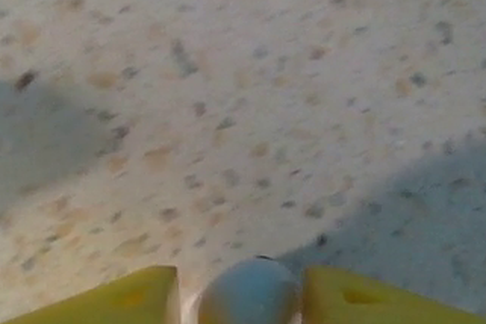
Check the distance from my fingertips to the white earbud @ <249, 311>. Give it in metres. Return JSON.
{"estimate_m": 0.007}
